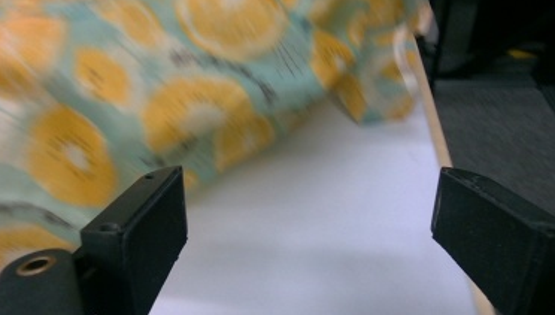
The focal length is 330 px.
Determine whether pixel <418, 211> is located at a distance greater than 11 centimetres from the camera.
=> Yes.
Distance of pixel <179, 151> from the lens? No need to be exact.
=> 18 centimetres.
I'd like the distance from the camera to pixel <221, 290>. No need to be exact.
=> 17 centimetres.
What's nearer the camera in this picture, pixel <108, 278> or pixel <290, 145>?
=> Pixel <108, 278>.
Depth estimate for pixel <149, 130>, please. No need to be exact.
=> 17 centimetres.
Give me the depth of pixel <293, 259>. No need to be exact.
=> 18 centimetres.
